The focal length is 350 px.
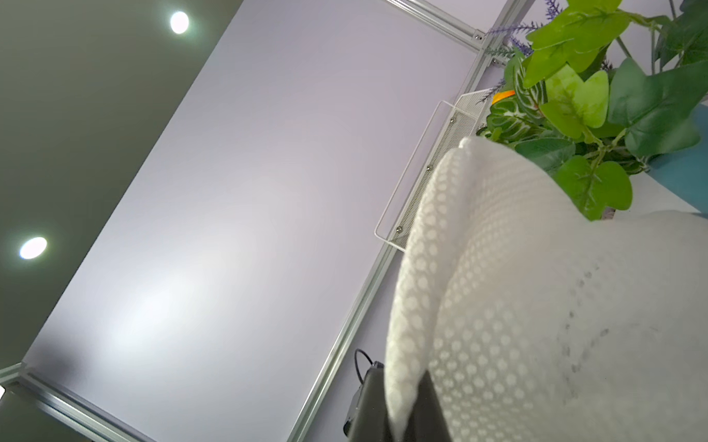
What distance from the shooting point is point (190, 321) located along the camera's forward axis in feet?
2.53

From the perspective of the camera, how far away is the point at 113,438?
749 mm

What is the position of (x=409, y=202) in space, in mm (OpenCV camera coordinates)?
(122, -38, 733)

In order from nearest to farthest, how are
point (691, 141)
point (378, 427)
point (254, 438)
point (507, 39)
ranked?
point (378, 427) → point (691, 141) → point (507, 39) → point (254, 438)

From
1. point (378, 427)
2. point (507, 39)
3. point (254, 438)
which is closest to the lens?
point (378, 427)

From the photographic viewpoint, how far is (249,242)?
0.77 meters

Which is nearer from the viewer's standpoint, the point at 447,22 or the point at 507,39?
the point at 507,39

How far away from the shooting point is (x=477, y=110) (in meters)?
0.68

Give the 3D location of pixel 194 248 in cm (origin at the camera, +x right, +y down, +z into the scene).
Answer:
(-32.5, 4.9, 77.9)

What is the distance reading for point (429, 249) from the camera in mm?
90

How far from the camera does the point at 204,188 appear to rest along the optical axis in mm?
785

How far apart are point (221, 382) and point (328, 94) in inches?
23.67

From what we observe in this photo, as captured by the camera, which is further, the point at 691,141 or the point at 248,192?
the point at 248,192

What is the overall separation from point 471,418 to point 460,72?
0.80m

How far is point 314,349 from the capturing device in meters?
0.75

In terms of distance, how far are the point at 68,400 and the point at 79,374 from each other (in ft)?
0.14

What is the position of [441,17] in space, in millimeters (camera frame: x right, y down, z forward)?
(204, -440, 755)

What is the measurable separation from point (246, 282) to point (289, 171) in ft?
0.76

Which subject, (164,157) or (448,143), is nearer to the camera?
(448,143)

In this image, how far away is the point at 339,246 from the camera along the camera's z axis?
759 millimetres

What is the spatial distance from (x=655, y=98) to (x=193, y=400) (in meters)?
0.85

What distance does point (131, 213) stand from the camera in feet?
2.59

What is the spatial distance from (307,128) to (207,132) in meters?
0.21
